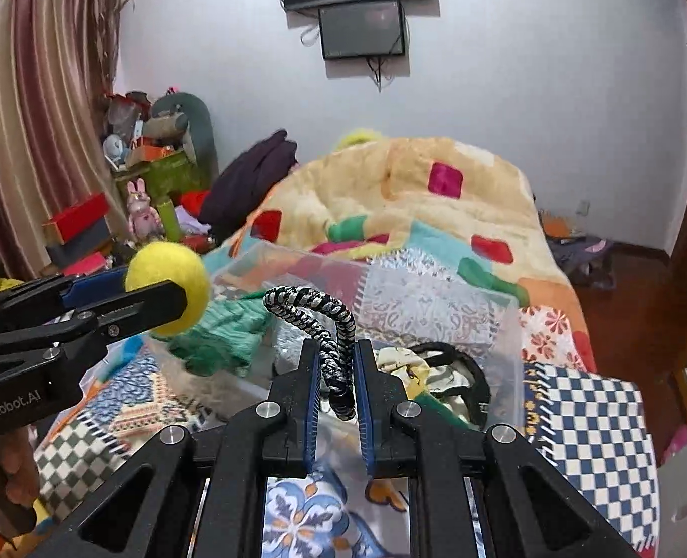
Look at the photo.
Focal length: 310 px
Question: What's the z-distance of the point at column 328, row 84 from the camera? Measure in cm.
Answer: 133.3 cm

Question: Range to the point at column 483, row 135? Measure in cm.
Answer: 129.7 cm

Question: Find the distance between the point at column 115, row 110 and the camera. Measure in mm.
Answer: 1377 mm

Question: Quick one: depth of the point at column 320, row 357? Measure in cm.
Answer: 11.4 cm

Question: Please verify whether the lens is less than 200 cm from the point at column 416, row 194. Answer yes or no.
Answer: yes

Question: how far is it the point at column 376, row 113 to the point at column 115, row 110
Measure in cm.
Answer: 166.5 cm

